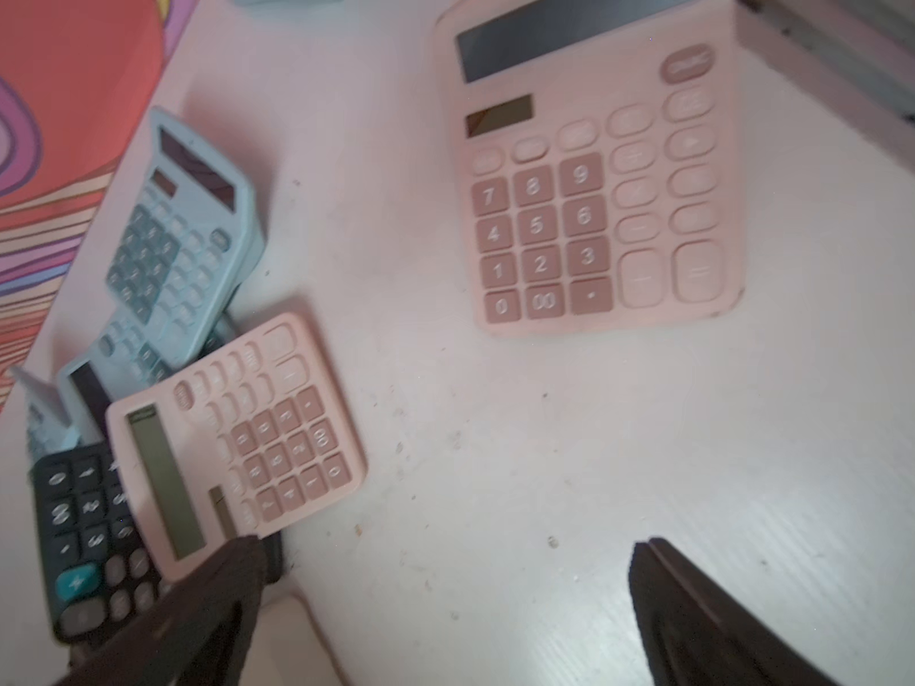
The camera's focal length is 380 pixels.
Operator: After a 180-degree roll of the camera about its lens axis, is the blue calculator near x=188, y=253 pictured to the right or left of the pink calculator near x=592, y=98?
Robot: Right.
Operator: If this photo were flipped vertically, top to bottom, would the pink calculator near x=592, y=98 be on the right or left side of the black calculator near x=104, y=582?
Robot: Right.
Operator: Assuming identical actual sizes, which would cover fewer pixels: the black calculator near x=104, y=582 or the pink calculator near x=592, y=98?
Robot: The black calculator.
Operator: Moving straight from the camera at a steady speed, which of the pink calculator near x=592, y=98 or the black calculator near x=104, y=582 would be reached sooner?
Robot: The pink calculator.
